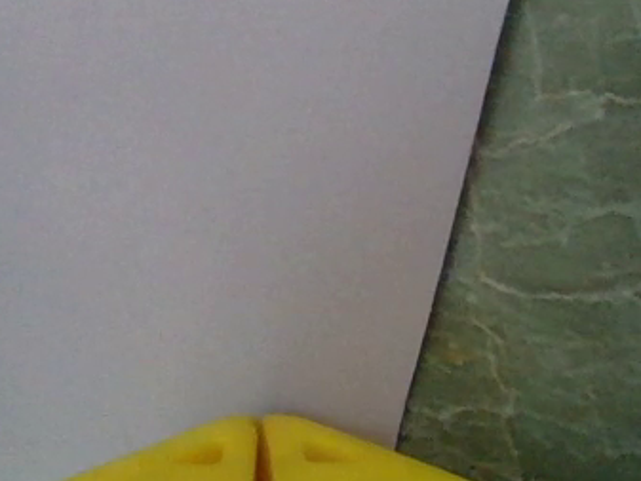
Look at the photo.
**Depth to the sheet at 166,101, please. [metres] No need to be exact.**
about 0.10 m

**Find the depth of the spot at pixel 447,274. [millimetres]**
about 84 mm

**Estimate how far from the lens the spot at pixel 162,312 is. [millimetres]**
about 100 mm

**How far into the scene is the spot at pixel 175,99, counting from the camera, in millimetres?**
about 95 mm

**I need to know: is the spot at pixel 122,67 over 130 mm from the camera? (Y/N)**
N

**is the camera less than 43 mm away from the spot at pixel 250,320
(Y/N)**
N

